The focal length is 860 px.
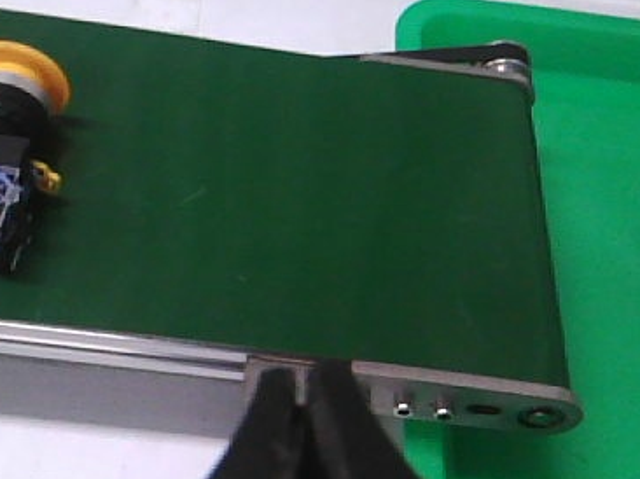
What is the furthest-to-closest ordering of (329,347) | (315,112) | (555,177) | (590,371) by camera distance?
(555,177) > (590,371) > (315,112) > (329,347)

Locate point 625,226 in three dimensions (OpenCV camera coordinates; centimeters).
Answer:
(15.2, -0.7, 43.3)

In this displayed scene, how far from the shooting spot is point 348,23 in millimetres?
499

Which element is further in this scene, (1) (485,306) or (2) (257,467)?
(1) (485,306)

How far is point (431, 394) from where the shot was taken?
0.954ft

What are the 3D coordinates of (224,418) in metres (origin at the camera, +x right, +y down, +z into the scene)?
(-0.037, 0.070, 0.340)

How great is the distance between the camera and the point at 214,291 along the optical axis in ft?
0.97

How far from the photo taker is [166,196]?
0.32 m

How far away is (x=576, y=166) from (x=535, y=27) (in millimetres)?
82

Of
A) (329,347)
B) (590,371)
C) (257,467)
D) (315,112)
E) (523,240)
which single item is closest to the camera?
(257,467)

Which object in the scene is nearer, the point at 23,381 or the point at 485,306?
the point at 485,306

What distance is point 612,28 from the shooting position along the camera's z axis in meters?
0.48

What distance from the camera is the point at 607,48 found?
0.48 meters

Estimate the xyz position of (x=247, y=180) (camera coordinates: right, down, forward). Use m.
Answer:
(-0.028, -0.022, 0.328)

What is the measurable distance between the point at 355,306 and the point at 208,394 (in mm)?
80

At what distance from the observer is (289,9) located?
19.64 inches

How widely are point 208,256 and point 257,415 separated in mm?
212

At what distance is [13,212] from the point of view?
0.28 m

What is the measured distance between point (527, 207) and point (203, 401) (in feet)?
0.49

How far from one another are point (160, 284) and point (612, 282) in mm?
224

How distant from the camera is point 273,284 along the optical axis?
30.2 cm

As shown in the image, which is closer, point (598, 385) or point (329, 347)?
point (329, 347)

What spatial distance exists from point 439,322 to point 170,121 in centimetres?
13.2
